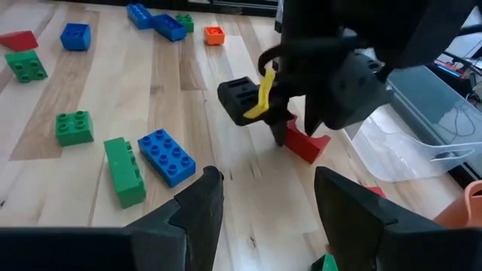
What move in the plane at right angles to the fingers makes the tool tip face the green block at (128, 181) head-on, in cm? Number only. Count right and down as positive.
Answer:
-11.8, +6.0
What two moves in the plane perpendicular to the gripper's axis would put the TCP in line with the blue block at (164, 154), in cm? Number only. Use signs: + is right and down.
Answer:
-9.6, +5.2
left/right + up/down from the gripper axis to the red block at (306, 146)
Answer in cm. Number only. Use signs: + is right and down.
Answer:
+6.6, +6.0
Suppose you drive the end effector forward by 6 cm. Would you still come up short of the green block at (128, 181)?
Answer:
yes
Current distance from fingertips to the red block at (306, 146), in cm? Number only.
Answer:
20.5
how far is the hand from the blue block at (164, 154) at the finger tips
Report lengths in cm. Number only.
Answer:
17.8
